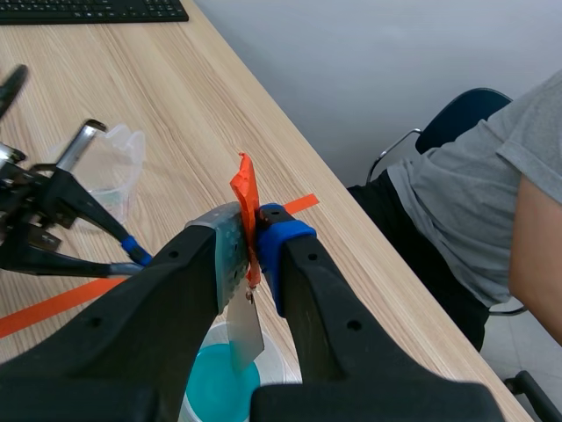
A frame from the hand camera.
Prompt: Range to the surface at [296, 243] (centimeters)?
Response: about 10 cm

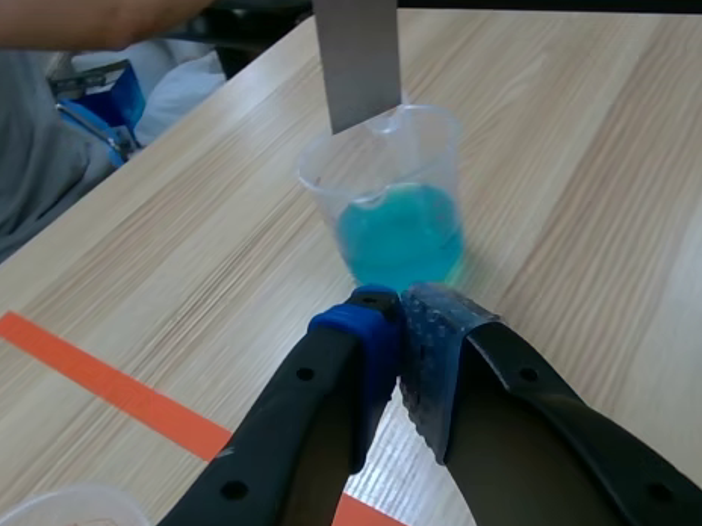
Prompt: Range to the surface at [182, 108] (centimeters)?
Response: about 198 cm

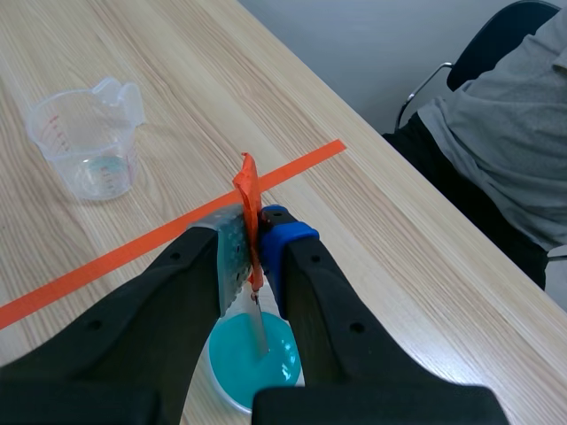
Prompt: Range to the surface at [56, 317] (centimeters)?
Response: about 31 cm

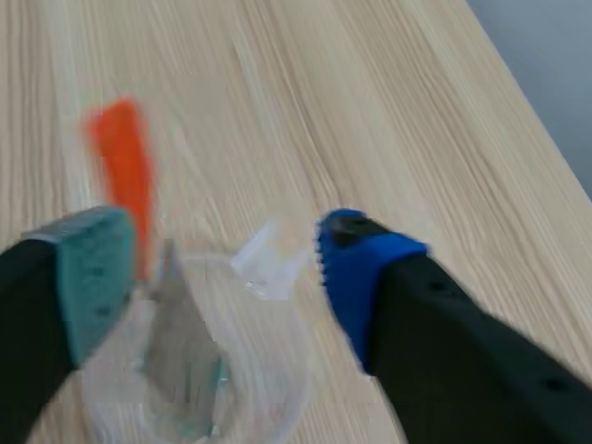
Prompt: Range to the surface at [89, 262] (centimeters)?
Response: about 12 cm

